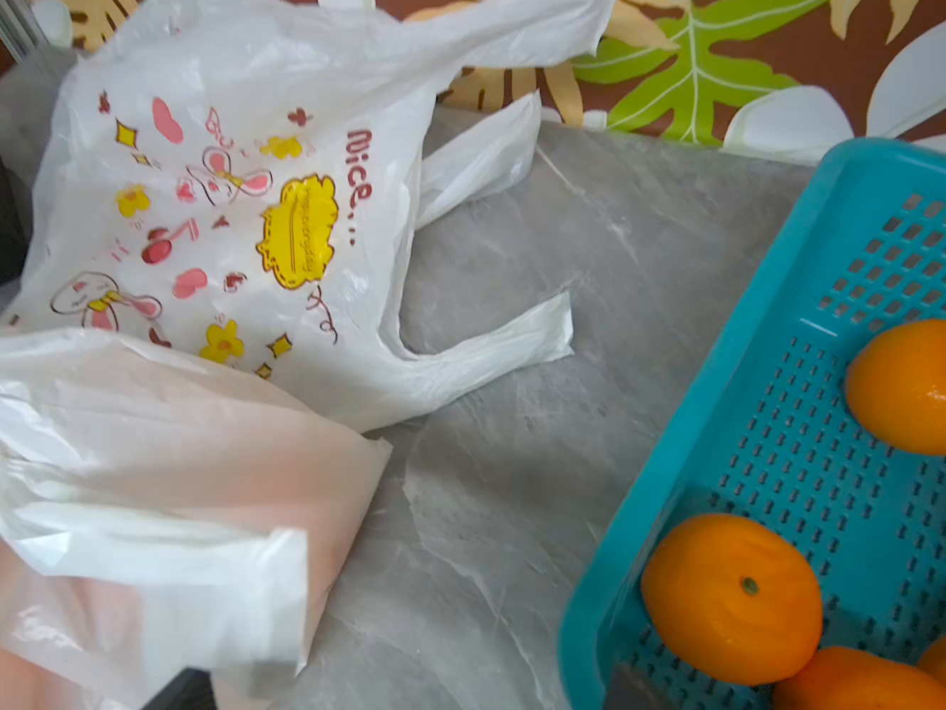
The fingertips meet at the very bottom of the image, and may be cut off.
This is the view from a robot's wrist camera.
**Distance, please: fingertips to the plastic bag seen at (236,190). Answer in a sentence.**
The Euclidean distance from the gripper fingertips to the plastic bag seen at (236,190) is 40.6 centimetres.

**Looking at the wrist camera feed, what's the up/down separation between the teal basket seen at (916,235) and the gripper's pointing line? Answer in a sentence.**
Looking through the wrist camera, the vertical separation between the gripper's forward line and the teal basket is 5.3 centimetres up.

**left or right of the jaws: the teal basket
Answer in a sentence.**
Horizontally, the teal basket is offset from the gripper to the right.

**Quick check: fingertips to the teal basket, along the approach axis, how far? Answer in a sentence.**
In the pointing direction, the distance still to close between the jaws and the teal basket is 23.8 centimetres.

